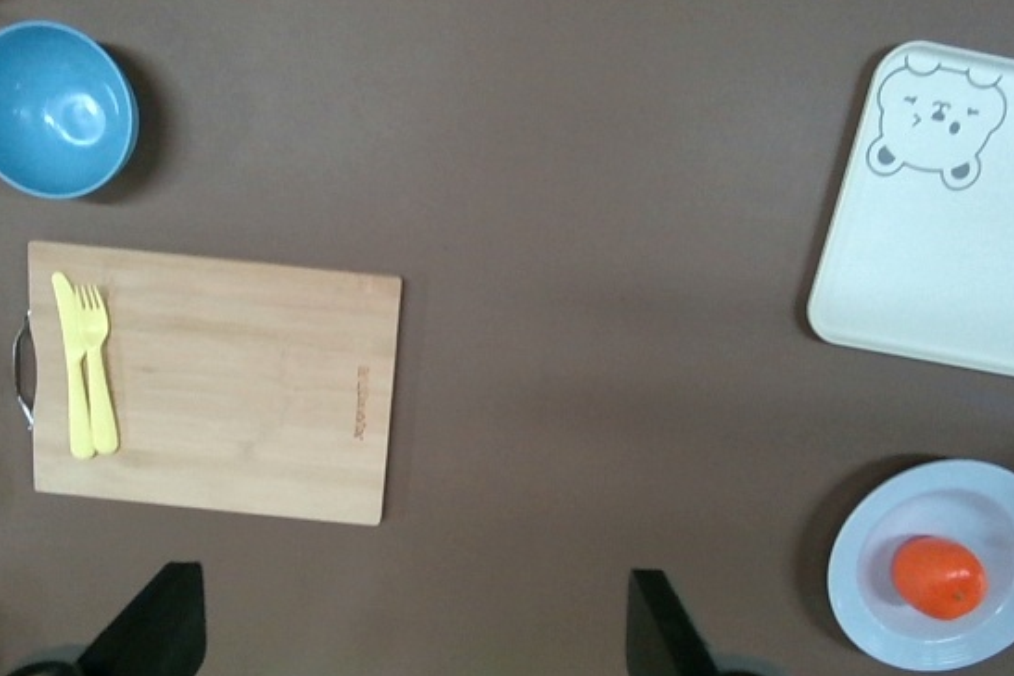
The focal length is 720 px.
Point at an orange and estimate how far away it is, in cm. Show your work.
Position in the image: (938, 578)
Opposite edges: (926, 616), (951, 540)
Apparent size = sqrt((951 - 926)^2 + (616 - 540)^2) = 80 px
Actual size: about 7.6 cm
Depth = focal length * actual size / apparent size = 720 * 7.6 / 80 = 68.4 cm
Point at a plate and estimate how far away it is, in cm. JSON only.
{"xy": [879, 608], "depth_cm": 71.2}
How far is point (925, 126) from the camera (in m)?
0.623
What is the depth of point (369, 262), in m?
0.647
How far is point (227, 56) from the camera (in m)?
0.609
